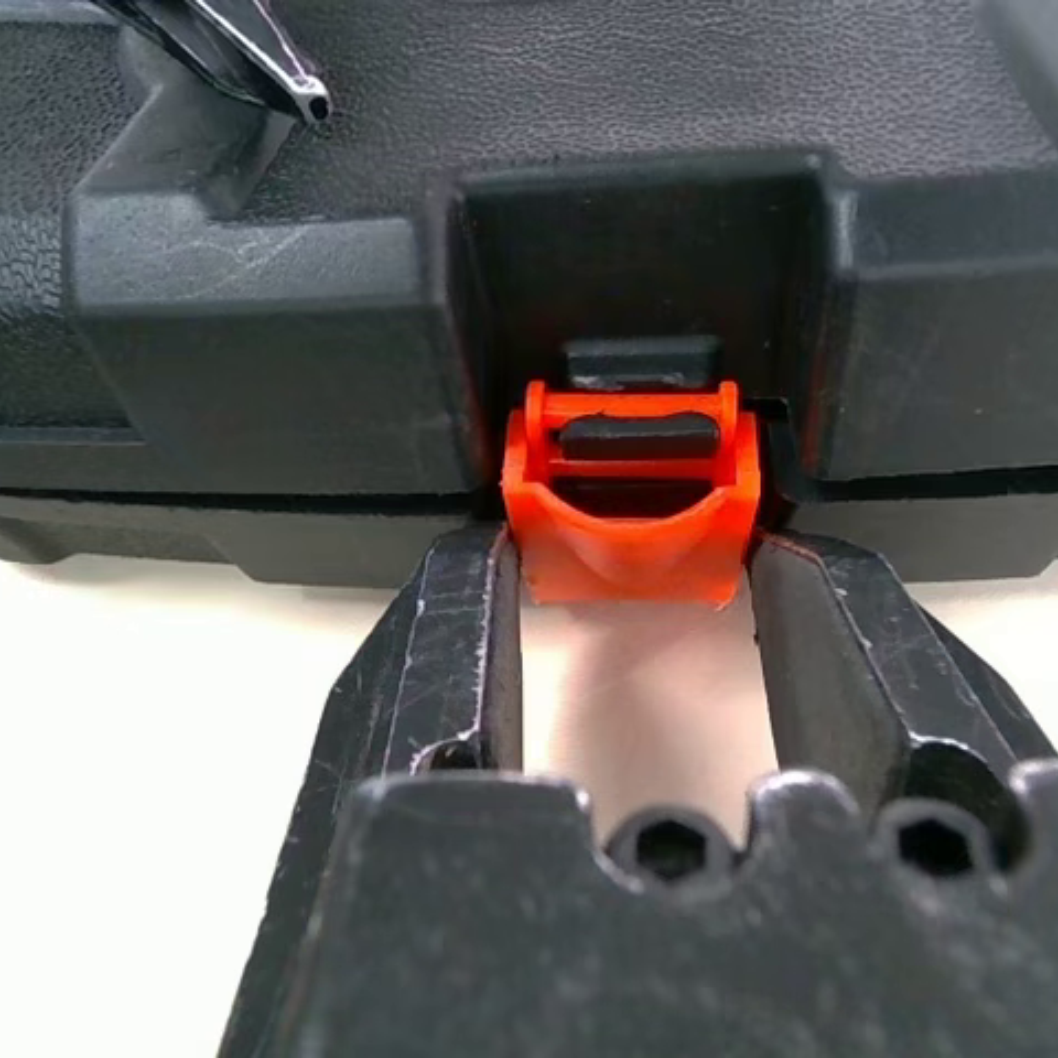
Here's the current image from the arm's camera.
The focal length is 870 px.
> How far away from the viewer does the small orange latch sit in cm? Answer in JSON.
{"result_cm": 9.7}
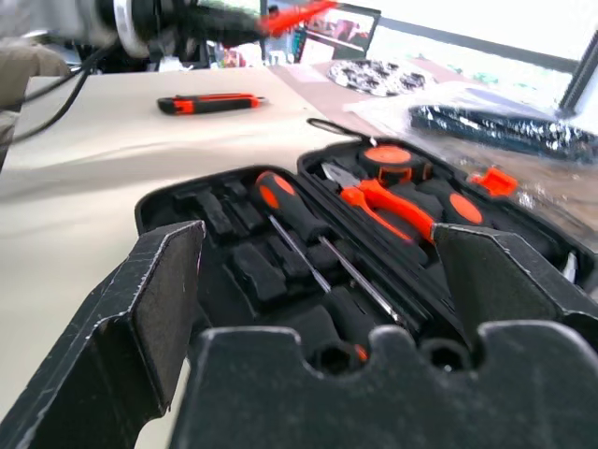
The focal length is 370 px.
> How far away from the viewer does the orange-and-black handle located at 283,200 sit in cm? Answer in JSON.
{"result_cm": 30.1}
